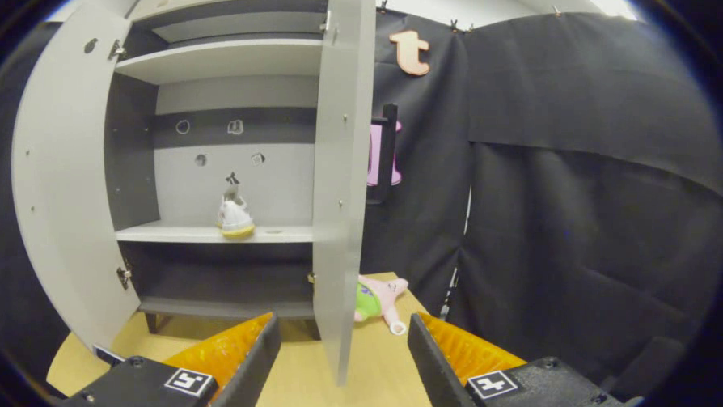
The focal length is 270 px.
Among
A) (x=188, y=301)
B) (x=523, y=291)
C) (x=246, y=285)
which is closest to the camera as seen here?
(x=188, y=301)

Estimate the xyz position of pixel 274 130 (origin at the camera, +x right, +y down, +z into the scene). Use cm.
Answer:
(-24.6, -24.2, 68.8)

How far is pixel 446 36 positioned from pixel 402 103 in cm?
55.4

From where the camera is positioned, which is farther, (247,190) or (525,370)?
(247,190)

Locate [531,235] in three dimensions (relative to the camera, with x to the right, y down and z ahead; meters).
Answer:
(0.669, 0.126, 0.842)

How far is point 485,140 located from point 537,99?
13.53 inches

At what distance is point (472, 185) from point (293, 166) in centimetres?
83.4

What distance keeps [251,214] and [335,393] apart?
0.599 m

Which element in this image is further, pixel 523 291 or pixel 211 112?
pixel 523 291

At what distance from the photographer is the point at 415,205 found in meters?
1.159

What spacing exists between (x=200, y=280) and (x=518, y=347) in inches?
49.53

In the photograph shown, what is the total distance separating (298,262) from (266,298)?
0.217 meters

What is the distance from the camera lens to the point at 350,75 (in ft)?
0.784

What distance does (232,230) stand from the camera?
1.449 feet

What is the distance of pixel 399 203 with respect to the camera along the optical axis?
114.2 cm

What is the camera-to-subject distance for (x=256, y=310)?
1.639ft

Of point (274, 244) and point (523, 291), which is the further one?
point (523, 291)

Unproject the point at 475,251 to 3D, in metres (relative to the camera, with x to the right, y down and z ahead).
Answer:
(0.555, 0.251, 1.137)

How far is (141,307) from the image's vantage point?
39.5 centimetres

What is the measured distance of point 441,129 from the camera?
110.1 cm

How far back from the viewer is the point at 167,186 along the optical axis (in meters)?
0.624

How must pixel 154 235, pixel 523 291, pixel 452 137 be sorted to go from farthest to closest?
pixel 452 137
pixel 523 291
pixel 154 235

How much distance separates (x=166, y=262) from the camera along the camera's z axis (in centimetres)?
61.6
